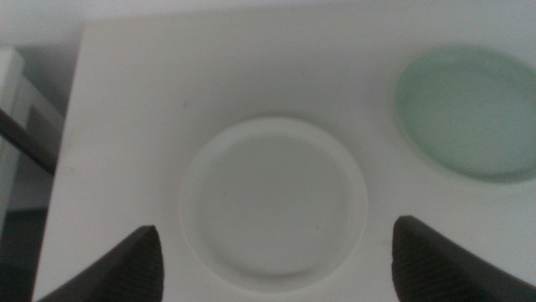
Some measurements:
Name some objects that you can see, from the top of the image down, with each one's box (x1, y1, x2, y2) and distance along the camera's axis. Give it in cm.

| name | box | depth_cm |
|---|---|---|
| green plate | [396, 47, 536, 183] | 42.4 |
| white plate | [179, 117, 368, 292] | 37.7 |

